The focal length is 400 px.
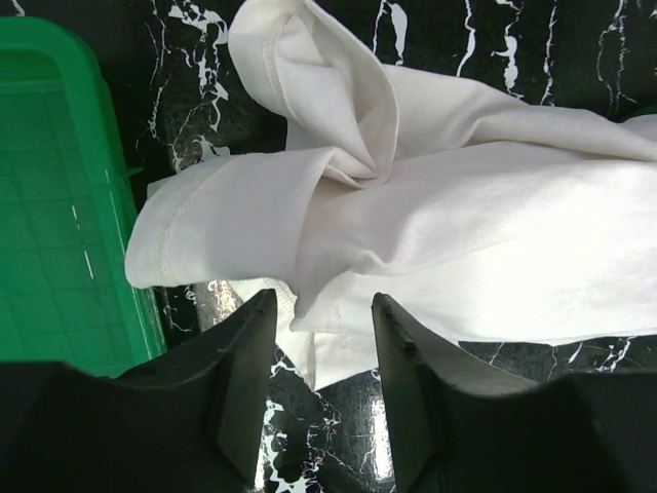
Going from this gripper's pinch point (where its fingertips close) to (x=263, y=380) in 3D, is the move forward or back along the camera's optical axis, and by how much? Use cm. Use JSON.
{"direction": "back", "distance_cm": 3.6}

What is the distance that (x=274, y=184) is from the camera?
15.5 cm

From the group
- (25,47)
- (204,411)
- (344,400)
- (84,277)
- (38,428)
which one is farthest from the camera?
(344,400)

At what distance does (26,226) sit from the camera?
22.5 centimetres

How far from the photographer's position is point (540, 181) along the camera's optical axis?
16.6 cm

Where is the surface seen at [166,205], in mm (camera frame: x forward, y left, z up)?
(164, 67, 18)

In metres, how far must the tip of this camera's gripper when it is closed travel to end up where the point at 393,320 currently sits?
0.043

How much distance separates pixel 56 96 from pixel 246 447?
0.687 ft

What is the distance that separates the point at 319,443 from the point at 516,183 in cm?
24.1

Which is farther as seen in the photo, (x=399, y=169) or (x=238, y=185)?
(x=399, y=169)

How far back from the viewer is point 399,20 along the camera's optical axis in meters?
0.221

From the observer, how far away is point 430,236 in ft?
0.516

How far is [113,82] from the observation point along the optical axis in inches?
8.29

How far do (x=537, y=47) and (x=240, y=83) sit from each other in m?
0.176

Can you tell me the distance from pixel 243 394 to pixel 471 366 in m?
0.050

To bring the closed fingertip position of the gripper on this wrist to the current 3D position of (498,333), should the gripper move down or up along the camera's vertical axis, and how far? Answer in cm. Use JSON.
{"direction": "down", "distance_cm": 2.7}

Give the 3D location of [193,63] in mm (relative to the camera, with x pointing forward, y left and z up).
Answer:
(213, 73, 100)

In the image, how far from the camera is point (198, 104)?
220 millimetres

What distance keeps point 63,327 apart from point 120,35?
17.4 centimetres

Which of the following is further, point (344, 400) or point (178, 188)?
point (344, 400)

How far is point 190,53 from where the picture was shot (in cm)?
21.1

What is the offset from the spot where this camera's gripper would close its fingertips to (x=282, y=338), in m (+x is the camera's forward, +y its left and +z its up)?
(0.121, 0.030, -0.040)

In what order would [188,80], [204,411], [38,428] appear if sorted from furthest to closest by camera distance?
[188,80] > [204,411] > [38,428]

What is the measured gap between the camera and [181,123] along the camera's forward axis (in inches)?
8.72

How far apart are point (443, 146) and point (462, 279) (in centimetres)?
8.0

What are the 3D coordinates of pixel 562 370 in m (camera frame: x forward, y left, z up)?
(0.318, -0.186, -0.096)
